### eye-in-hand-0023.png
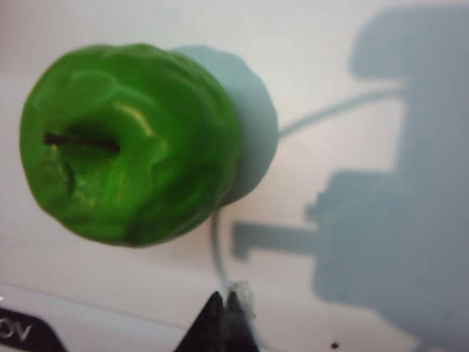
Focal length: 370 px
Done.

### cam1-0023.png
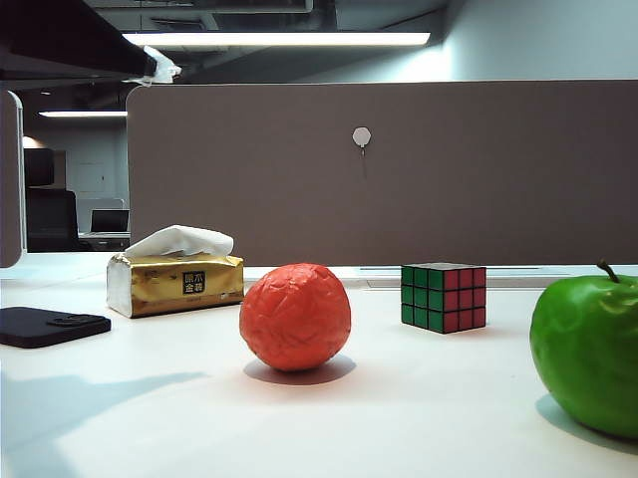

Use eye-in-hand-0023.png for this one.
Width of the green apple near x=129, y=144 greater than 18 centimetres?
No

